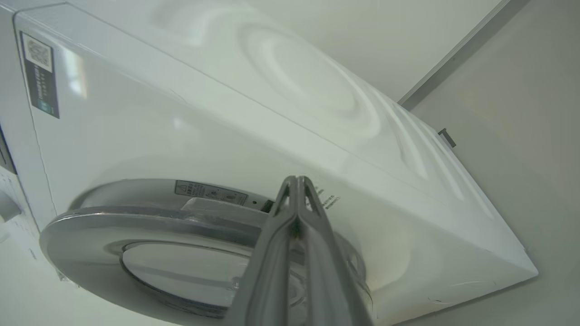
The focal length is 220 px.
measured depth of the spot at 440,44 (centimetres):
58.8
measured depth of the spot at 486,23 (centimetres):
52.4
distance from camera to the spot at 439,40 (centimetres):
58.0
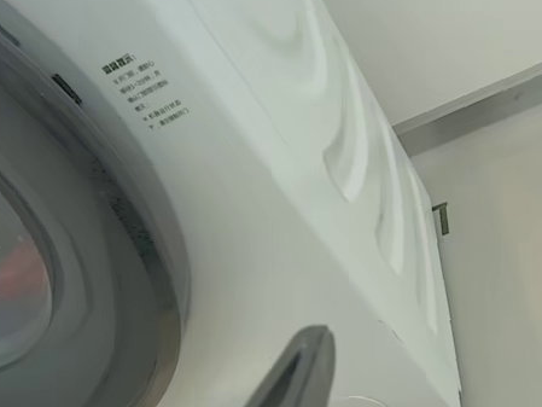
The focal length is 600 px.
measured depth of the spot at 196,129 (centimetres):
39.5
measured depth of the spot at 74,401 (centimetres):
49.9
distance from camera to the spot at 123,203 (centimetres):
38.5
